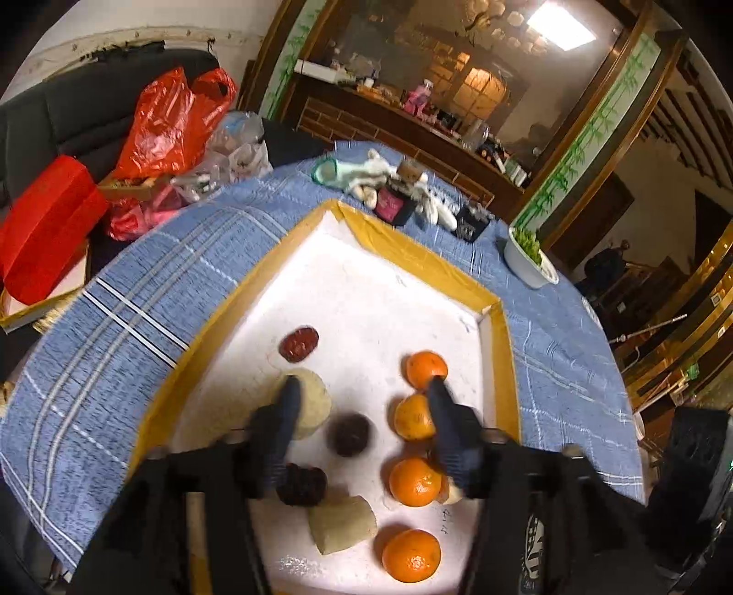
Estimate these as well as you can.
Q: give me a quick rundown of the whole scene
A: A gripper is over a shallow white box with yellow edging on a table with a blue plaid cloth. The box holds oranges, some dark round items, a reddish-brown wrinkled one and pale chunks. Around it are gloves, a white bowl of greens, red bags on a dark seat and a wood-framed window or mirror behind.
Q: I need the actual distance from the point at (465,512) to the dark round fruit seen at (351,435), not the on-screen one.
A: approximately 114 millimeters
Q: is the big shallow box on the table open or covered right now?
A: It's open at the top.
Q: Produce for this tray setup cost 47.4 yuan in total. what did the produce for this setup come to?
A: 47.4 yuan
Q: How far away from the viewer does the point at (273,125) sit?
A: approximately 1011 millimeters
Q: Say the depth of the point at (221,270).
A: approximately 200 millimeters
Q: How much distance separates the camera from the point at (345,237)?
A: approximately 297 millimeters
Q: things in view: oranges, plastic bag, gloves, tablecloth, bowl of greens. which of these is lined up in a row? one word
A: Oranges
